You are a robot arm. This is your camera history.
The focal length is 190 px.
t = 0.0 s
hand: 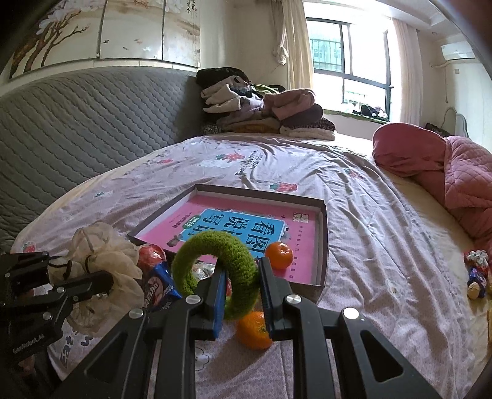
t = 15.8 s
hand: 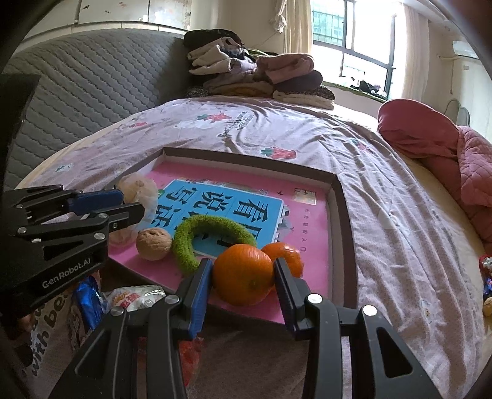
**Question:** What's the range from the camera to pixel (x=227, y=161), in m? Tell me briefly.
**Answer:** 0.295 meters from the camera.

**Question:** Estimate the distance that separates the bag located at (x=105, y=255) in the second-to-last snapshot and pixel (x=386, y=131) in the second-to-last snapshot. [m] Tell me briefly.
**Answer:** approx 0.989 meters

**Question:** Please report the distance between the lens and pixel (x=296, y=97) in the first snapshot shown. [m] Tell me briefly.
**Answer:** 1.052 meters from the camera.

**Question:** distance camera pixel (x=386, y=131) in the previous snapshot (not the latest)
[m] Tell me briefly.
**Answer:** It's 0.609 meters away.

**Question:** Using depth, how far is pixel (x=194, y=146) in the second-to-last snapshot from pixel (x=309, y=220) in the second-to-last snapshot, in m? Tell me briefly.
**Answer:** About 0.721 meters apart.

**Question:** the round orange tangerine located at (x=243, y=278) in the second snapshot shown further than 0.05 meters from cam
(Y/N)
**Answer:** Y

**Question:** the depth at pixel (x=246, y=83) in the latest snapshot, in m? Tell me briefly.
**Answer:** Roughly 1.008 meters from the viewpoint.

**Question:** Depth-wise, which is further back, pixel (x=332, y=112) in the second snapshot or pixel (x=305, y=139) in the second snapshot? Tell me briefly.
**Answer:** That would be pixel (x=332, y=112) in the second snapshot.

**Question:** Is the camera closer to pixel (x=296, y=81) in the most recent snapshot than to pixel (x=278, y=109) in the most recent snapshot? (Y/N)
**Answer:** N

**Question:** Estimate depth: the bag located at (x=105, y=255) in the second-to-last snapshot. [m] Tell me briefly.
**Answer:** 0.117 meters, roughly.

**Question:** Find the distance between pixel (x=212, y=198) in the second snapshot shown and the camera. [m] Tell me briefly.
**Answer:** The camera is 0.239 meters from pixel (x=212, y=198) in the second snapshot shown.

